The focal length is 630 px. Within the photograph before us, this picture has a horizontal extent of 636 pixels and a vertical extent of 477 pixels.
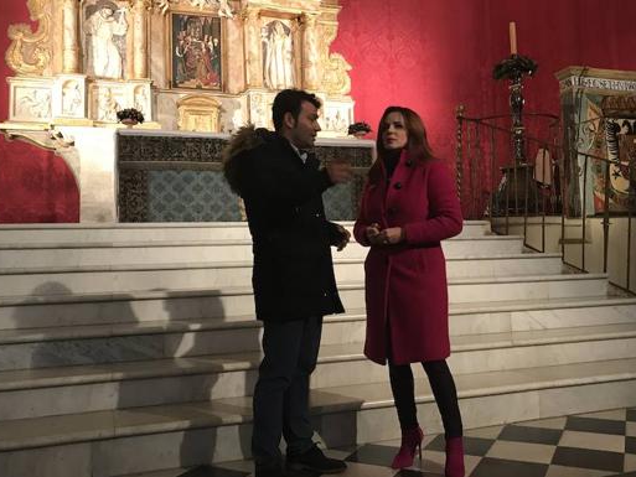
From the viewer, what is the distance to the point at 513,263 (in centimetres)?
416

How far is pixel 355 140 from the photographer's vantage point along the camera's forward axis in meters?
6.09

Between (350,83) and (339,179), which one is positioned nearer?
(339,179)

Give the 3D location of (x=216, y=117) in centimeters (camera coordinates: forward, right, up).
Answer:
(669, -107, 128)

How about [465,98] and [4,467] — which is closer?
[4,467]

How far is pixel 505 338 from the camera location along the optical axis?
3239 millimetres

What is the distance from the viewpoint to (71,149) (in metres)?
5.93

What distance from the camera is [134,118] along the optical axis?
221 inches

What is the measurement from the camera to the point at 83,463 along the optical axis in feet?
7.23

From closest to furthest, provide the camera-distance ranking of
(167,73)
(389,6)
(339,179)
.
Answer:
(339,179) < (167,73) < (389,6)

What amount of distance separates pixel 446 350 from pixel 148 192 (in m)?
4.03

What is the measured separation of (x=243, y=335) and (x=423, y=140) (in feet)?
4.34

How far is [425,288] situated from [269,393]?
617 mm

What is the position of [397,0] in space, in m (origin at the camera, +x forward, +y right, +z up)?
(8.33, 1.05, 3.15)

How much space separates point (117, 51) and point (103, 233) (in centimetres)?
315

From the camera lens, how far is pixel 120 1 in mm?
6415

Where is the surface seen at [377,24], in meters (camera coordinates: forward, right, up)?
(8.23, 0.78, 2.80)

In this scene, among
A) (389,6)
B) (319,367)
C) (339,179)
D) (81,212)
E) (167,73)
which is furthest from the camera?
(389,6)

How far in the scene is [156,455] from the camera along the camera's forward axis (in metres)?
2.30

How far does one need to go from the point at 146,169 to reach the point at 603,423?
418cm

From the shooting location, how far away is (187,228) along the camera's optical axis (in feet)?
13.8

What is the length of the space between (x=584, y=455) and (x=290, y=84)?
540cm

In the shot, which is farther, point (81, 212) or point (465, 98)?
point (465, 98)
